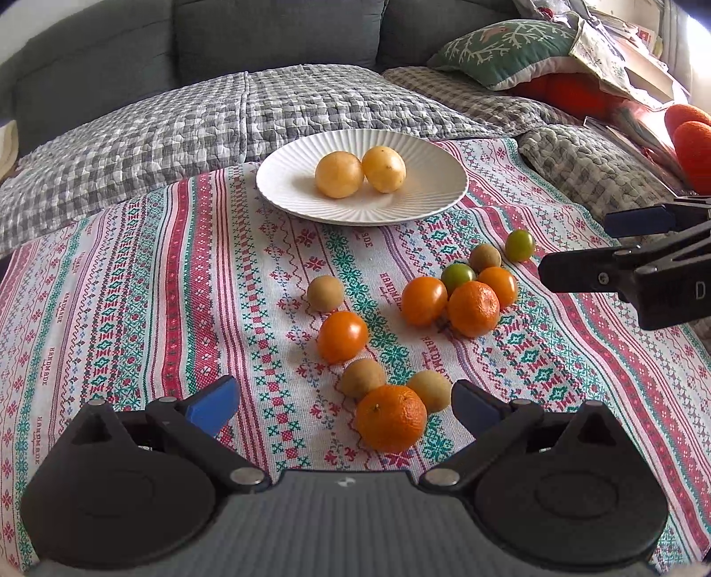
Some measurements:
Give me the range from the camera to the spot at (x=485, y=274). Report lengths in centimeters.
Answer:
23.7
How much further from the lens than the spot at (x=157, y=161) is the spot at (x=180, y=61)? Report lengths in centimeters.
Answer:
29.1
how far is it the spot at (x=485, y=274) to the spot at (x=553, y=171)
Report lengths in centimeters.
Answer:
30.3
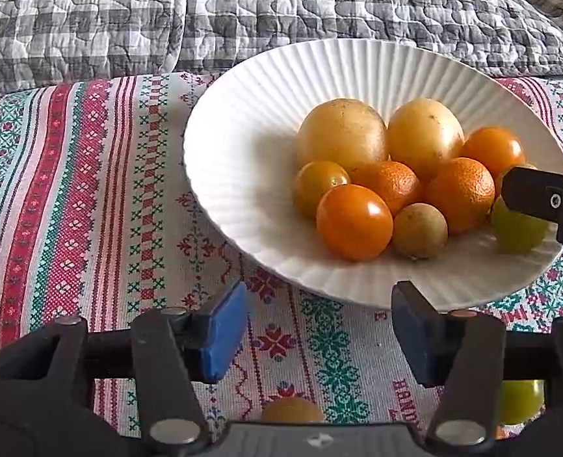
Give me the range from the camera to the spot at (x=127, y=276). Report lengths in centimeters.
Answer:
22.6
how far is it the spot at (x=127, y=276) to the spot at (x=349, y=146)
Report lengths in centimeters.
Answer:
12.7
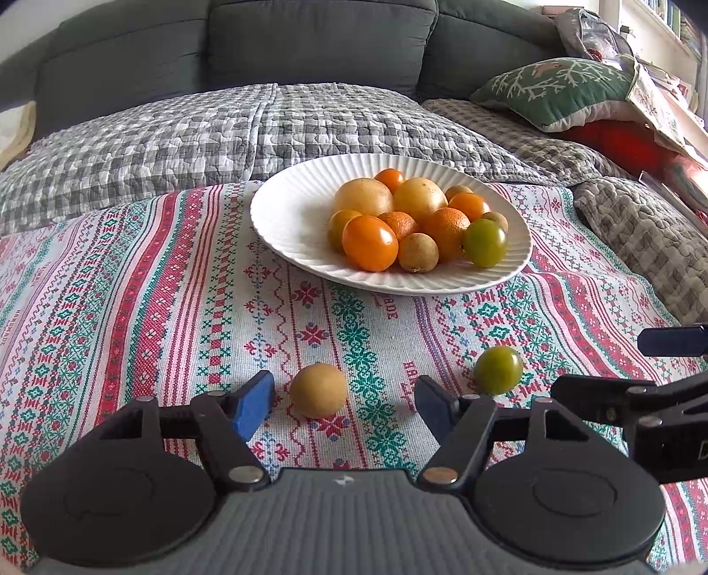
Give me the range from the camera to the spot at (x=179, y=61). Report lengths in centimeters.
Answer:
60.4
how far is it the spot at (x=146, y=190) to the spot at (x=369, y=369)
Report lengths in centimeters.
Answer:
30.6
